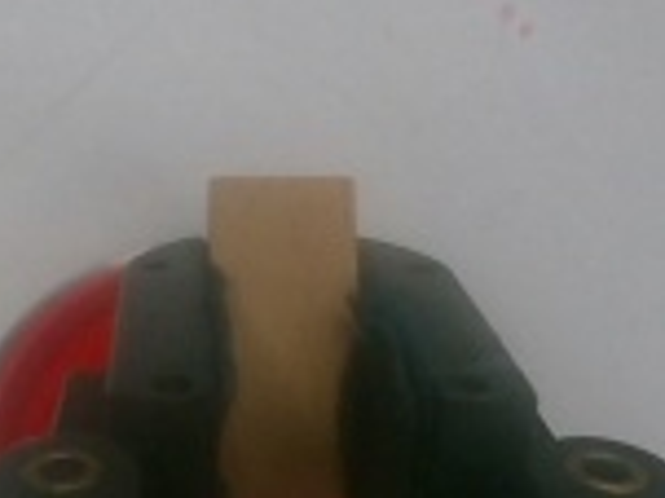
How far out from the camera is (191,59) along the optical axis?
0.20m

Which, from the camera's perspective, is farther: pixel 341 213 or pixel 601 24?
pixel 601 24

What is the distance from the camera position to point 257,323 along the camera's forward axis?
0.10 metres

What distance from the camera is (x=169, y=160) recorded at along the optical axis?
0.622ft

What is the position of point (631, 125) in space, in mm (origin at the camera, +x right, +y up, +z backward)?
(63, 26, -218)

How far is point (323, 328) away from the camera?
98mm

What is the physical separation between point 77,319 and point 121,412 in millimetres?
82

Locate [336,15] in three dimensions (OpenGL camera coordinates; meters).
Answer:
(0.000, 0.051, -0.216)

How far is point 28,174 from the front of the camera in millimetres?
181

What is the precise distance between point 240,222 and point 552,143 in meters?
0.12

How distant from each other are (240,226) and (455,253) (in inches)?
3.87

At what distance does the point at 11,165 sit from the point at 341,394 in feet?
0.36

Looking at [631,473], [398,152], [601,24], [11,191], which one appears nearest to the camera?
[631,473]

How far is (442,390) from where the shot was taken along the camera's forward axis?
0.08 metres

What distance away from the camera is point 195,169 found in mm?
190

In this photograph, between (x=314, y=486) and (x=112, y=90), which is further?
(x=112, y=90)

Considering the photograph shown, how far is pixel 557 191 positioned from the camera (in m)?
0.21

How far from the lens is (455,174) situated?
0.20 meters

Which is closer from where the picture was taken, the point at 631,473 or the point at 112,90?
the point at 631,473

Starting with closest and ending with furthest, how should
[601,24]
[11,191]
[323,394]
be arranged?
[323,394] < [11,191] < [601,24]

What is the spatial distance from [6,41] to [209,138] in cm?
4.8

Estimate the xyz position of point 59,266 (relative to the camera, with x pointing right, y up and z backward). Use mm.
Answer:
(-51, -3, -174)
